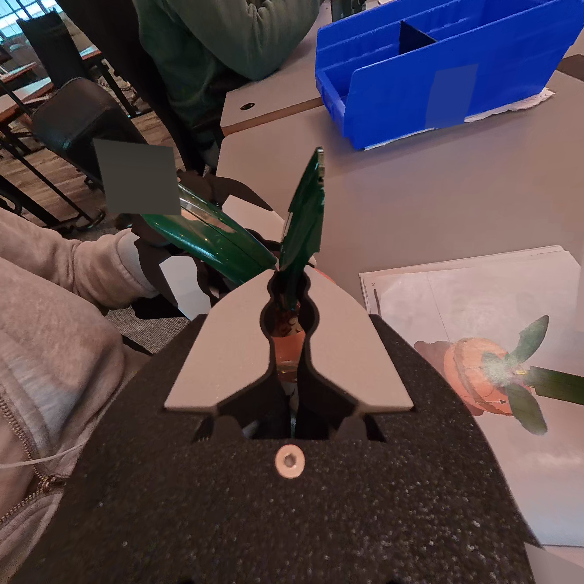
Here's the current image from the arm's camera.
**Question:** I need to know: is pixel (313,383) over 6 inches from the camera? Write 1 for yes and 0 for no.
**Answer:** 0

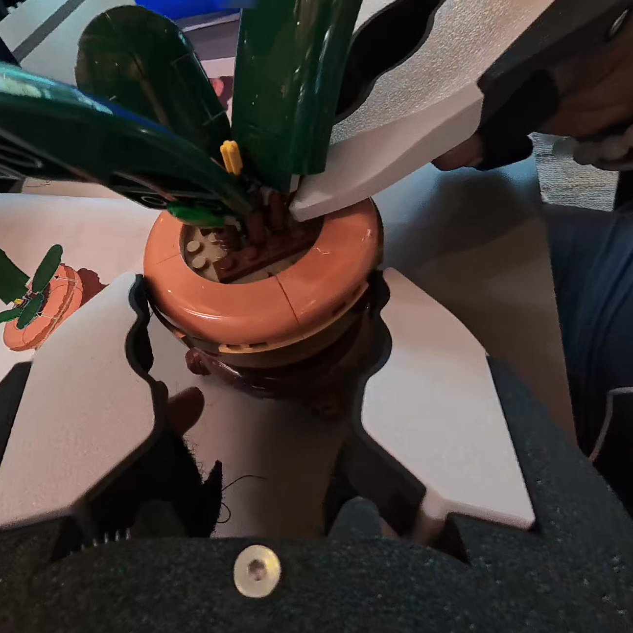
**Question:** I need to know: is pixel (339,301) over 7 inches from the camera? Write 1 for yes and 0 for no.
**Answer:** 0

